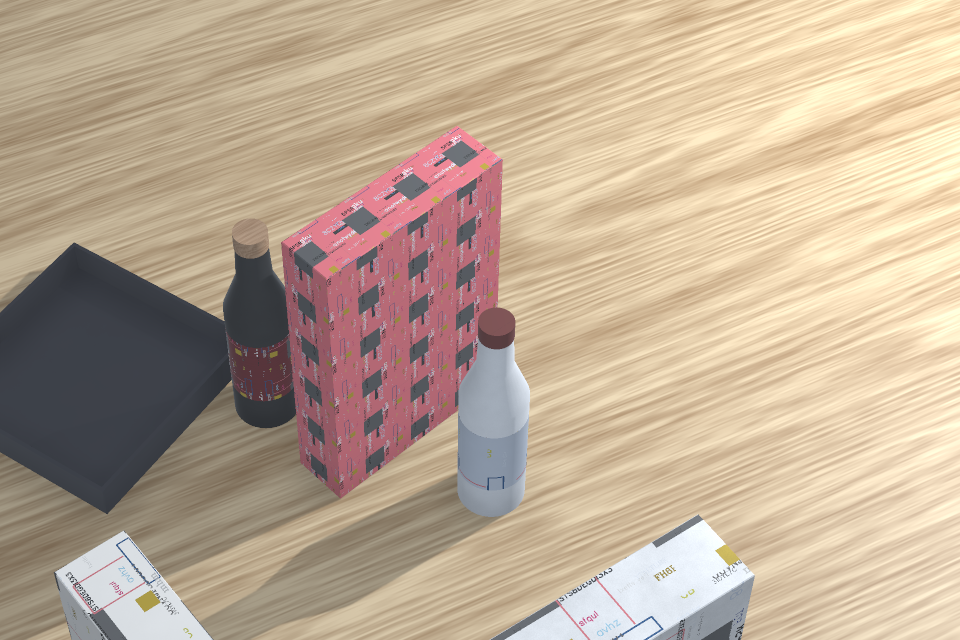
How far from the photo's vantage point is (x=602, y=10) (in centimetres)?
220.9

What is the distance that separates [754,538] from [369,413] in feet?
1.162

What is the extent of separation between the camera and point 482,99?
2.116 meters

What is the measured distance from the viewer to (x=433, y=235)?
5.371 feet

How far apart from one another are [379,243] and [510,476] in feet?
0.878

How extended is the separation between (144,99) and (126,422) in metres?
0.426

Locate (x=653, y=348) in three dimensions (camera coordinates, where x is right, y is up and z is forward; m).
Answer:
(0.163, -0.027, 1.901)

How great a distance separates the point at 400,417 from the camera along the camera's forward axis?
5.829 feet

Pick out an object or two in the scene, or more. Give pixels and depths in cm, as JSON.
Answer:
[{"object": "bottle", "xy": [258, 332], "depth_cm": 173.0}, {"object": "tray", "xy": [102, 374], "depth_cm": 186.7}]

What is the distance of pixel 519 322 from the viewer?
191.9 centimetres

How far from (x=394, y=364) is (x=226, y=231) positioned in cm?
35.0

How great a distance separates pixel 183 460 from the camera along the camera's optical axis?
5.934 ft

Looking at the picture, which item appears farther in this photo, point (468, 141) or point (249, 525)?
point (249, 525)

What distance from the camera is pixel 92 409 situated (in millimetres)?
1840

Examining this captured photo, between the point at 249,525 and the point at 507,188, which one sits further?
the point at 507,188

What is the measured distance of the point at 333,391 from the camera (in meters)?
1.667

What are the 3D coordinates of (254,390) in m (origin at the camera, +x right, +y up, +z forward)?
(-0.200, -0.063, 1.792)
